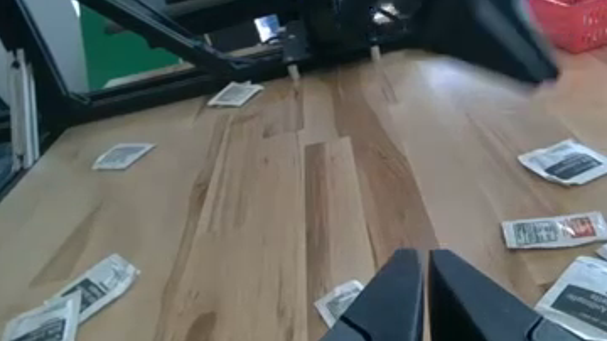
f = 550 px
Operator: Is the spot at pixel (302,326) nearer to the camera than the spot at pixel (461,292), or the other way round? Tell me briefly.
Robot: The spot at pixel (461,292) sits closer.
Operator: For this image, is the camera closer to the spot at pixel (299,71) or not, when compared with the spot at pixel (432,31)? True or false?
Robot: false
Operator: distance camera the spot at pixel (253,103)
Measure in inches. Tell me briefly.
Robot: The camera is 26.0 inches from the spot at pixel (253,103).
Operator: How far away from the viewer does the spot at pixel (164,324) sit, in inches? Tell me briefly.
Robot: Looks like 13.8 inches.
